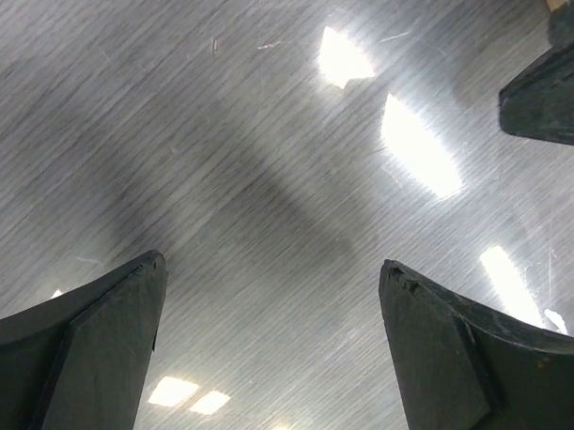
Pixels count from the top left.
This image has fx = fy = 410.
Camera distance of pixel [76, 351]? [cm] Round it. 8 cm
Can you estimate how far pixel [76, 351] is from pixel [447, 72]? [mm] 154 mm
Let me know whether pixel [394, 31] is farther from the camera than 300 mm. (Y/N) N
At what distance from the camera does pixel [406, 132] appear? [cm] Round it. 16 cm
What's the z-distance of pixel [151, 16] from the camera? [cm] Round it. 13 cm
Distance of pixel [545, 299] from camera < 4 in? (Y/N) N
